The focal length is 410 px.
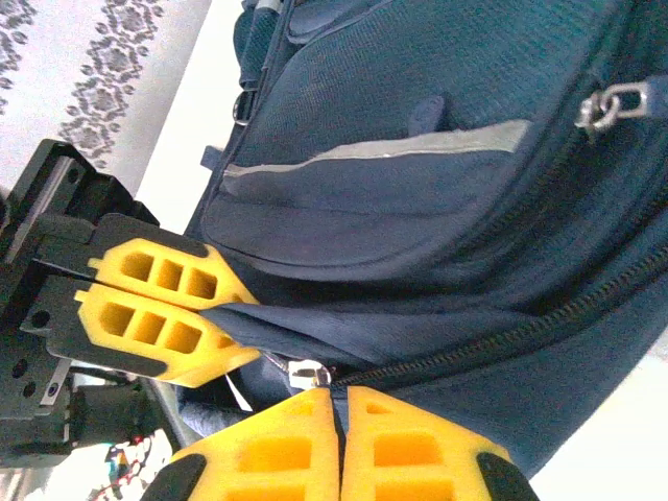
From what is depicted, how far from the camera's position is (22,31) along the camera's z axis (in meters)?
0.51

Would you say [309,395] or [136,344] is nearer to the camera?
[309,395]

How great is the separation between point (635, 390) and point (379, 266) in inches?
5.43

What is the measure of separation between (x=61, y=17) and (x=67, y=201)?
0.52 m

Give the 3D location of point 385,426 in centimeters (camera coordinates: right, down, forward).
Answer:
(0.9, 3.0, 7.2)

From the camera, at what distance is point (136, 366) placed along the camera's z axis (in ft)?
0.46

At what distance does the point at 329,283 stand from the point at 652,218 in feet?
0.28

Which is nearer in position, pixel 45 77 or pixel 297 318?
pixel 297 318

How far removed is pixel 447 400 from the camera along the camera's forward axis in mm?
107

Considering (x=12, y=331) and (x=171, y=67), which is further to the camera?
(x=171, y=67)

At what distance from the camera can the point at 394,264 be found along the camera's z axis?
112 mm

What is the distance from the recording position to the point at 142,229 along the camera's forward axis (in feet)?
0.50

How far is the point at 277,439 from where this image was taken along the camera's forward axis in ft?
0.23

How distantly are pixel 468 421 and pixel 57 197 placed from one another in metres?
0.17

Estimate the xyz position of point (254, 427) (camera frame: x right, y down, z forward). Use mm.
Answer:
(-14, 30, 72)

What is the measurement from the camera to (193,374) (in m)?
0.15

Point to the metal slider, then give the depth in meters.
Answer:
(309, 373), 0.123 meters

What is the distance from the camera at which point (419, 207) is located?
4.76 inches
